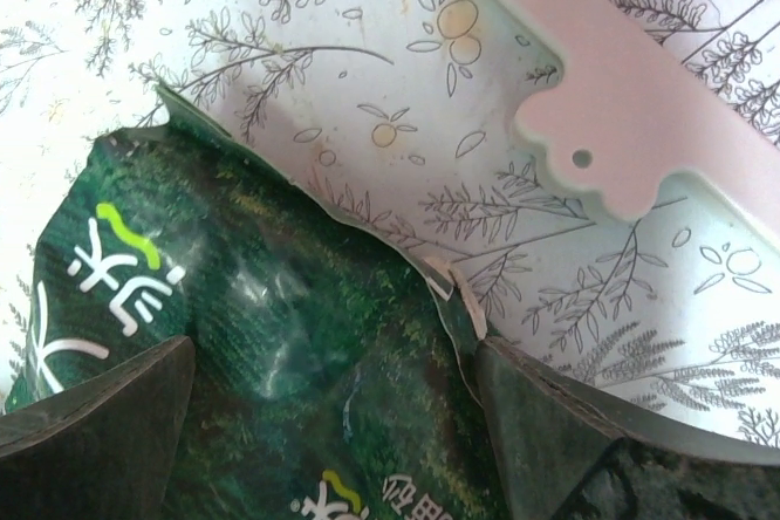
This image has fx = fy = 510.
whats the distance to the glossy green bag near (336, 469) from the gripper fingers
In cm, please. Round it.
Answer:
3
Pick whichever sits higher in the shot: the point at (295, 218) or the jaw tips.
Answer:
the point at (295, 218)
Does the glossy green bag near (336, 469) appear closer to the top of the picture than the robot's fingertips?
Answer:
no
